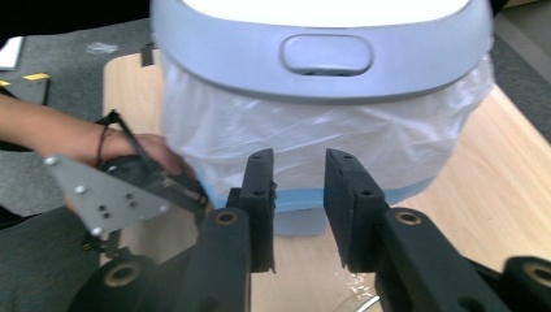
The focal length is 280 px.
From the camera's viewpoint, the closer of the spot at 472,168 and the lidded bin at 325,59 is the lidded bin at 325,59.
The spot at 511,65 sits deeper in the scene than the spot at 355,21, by 1220 millimeters.
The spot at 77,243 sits 396 millimeters from the camera.
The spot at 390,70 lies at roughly 126 millimeters from the camera.
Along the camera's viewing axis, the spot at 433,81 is 126 millimeters out.
